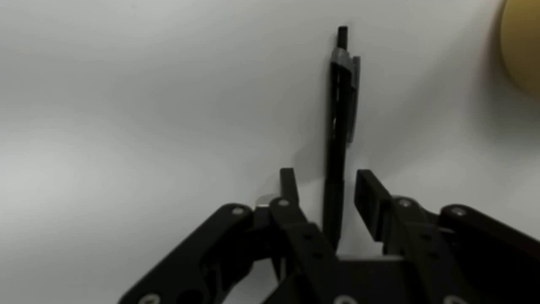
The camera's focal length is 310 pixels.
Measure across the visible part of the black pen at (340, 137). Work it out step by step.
Physical size ≈ 1.4 cm
Endpoints: (327, 136), (352, 138)
Size in pixels = √((352 - 327)² + (138 - 136)²) = 25 px
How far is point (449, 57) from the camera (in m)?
0.16
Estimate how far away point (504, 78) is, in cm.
16.7
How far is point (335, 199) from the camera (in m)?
0.18
